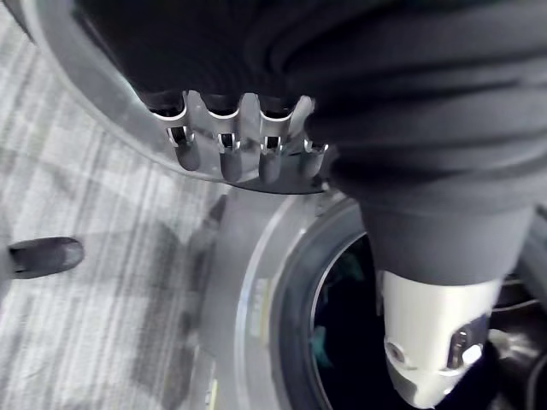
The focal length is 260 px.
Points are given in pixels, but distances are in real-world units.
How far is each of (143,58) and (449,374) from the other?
0.16m

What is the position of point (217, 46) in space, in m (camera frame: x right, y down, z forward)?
(-0.016, -0.044, 0.068)

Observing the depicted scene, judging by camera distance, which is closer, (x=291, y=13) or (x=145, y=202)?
(x=291, y=13)

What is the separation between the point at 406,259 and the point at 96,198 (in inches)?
23.77

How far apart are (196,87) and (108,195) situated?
552 millimetres

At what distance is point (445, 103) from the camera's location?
0.160 ft

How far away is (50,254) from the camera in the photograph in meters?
0.47

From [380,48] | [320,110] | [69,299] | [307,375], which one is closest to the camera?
[380,48]

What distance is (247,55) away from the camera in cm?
6.9

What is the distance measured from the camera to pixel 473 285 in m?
0.08

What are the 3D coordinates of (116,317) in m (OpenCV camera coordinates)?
(-0.323, 0.205, 0.515)

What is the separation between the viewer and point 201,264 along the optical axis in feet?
2.06

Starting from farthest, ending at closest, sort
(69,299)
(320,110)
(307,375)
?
(69,299)
(307,375)
(320,110)

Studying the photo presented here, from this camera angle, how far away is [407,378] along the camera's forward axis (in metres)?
0.12

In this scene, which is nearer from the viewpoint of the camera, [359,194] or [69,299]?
[359,194]

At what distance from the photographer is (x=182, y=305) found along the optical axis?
23.17 inches

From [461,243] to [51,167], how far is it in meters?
0.64

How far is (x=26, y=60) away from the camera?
48.4cm

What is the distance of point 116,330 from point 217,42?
23.80 inches

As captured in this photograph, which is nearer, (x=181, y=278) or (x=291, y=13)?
(x=291, y=13)

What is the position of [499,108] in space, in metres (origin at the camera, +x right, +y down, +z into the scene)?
(0.040, -0.019, 0.048)

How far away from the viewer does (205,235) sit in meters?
0.64

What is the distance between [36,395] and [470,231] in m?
0.66
